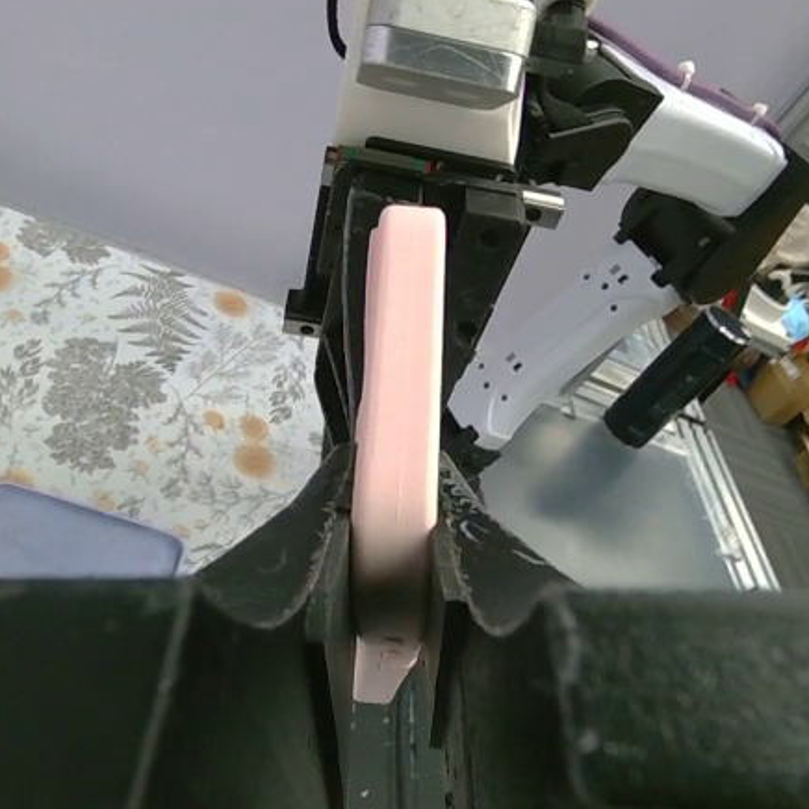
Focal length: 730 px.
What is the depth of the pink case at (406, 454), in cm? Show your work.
Actual size ≈ 1.2 cm
Endpoints: (357, 453), (437, 456)
Size in the image = √((437 − 357)² + (456 − 453)²) = 80 px
Depth = focal length × actual size ÷ size in the image = 730 × 1.2 ÷ 80 = 10.9 cm
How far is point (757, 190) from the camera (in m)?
0.470
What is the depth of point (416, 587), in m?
0.102
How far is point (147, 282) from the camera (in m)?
0.770
